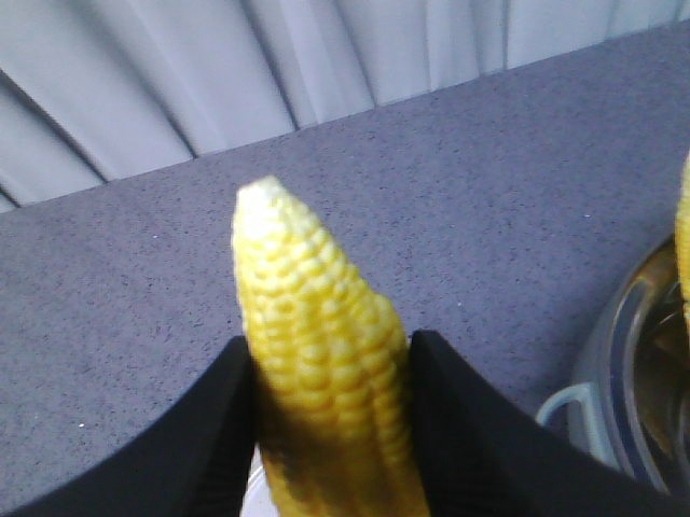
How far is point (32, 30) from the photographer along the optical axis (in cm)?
47.1

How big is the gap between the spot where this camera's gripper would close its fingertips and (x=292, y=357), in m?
0.017

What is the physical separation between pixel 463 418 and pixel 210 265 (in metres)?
0.491

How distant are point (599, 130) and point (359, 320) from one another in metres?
0.492

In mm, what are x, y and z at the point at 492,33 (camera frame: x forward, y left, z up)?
(553, -163, 207)

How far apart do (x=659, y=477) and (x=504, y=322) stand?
0.631 feet

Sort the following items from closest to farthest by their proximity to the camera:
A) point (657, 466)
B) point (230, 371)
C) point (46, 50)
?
point (230, 371) → point (657, 466) → point (46, 50)

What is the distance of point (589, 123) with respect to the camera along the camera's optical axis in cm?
52.4

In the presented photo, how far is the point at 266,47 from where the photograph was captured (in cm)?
54.0

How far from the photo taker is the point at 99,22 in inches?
19.41

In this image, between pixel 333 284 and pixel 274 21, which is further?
pixel 274 21

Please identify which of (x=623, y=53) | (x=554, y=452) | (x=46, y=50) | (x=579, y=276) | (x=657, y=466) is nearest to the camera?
(x=554, y=452)

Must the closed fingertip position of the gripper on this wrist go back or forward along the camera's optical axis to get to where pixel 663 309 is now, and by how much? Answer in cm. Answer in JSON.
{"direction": "forward", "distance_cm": 17.8}

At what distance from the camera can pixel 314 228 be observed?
0.109 m

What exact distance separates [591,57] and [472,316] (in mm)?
318

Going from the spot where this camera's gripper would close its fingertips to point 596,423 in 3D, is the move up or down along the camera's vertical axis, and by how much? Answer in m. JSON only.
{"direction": "down", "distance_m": 0.066}

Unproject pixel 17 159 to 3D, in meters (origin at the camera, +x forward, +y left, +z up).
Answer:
(0.602, 0.349, 0.085)

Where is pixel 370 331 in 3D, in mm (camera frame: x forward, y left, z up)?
(110, -8, -19)

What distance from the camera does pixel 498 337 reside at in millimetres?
438

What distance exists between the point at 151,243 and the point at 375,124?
279 mm

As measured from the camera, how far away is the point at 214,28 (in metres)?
0.498

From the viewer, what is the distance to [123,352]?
1.722ft

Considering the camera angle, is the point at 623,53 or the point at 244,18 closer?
the point at 244,18

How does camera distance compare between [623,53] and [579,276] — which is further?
[623,53]

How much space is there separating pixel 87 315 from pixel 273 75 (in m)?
0.314

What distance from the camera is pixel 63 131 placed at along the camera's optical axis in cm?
59.5

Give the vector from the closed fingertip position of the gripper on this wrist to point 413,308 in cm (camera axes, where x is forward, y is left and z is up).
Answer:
(34.9, -7.1, -3.4)
